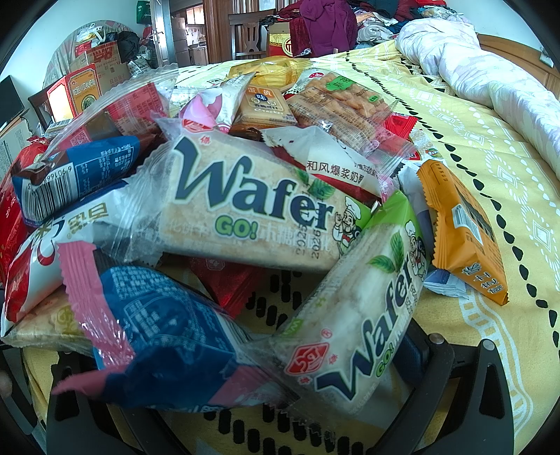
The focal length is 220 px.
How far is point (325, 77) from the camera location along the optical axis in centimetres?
15.1

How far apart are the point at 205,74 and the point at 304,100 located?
0.659m

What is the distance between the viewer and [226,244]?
0.222 ft

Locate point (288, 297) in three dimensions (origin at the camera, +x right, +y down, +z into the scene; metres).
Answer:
(0.005, 0.032, 0.103)

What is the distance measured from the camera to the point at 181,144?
6.7 cm

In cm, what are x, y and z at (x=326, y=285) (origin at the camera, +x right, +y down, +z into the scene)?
(1.6, 1.8, 6.9)

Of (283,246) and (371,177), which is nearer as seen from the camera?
(283,246)

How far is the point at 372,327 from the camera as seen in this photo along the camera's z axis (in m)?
0.059

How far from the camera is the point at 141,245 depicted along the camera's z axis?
0.209 ft

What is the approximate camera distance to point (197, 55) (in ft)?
9.628

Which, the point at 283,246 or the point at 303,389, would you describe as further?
the point at 283,246

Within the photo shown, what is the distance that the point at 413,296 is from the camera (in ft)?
0.244

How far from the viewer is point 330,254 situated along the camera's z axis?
0.259 feet

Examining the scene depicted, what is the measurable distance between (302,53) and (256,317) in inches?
60.69

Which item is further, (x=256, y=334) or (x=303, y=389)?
(x=256, y=334)

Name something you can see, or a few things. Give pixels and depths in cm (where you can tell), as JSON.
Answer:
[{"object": "yellow bedspread", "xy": [490, 174]}, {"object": "white quilt", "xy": [490, 77]}, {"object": "orange pack", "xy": [461, 234], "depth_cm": 7.0}]

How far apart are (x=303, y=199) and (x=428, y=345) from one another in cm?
7.7

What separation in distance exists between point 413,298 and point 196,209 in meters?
0.091
